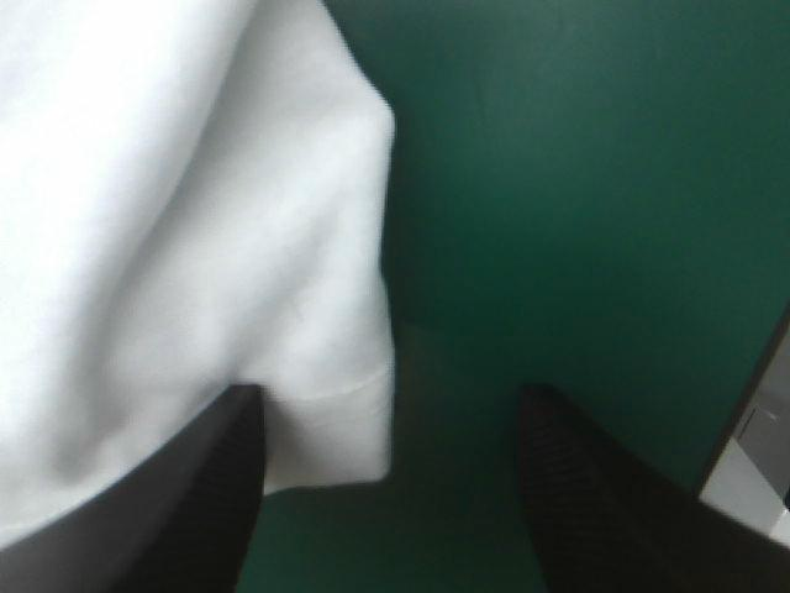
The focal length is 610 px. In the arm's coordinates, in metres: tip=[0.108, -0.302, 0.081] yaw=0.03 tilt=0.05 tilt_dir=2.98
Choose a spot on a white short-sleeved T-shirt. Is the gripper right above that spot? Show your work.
White short-sleeved T-shirt: pixel (187, 222)
Spot straight below the gripper: (398, 422)
Gap right in the image ~ -0.036 m
Gap up in the image ~ 0.042 m
Image right, in the arm's axes = (cos(yaw), sin(yaw)) = (cos(0.03), sin(0.03)) = (1.000, 0.030)
Image up, in the arm's axes = (-sin(yaw), cos(yaw)) = (-0.030, 1.000)
Move = gap right * image right + gap up * image up = -0.036 * (1.000, 0.030) + 0.042 * (-0.030, 1.000) = (-0.037, 0.041) m
New position = tip + move = (0.108, -0.302) + (-0.037, 0.041) = (0.071, -0.261) m
Distance to move = sqrt((-0.037)**2 + 0.041**2) = 0.055 m
Lined up (within 0.02 m)? 0.055 >= 0.02, so no
